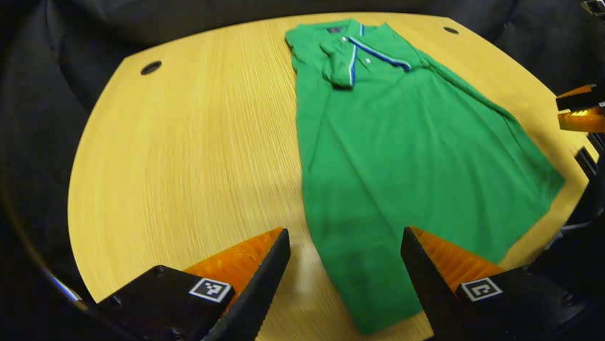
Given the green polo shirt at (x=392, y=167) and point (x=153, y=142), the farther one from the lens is point (x=153, y=142).
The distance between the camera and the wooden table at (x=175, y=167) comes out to 25.5 cm.
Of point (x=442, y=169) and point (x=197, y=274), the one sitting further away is point (x=442, y=169).
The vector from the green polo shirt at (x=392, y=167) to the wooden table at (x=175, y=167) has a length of 25.5 cm.
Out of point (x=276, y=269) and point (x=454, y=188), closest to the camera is point (x=276, y=269).
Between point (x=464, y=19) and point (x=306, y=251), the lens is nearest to point (x=306, y=251).
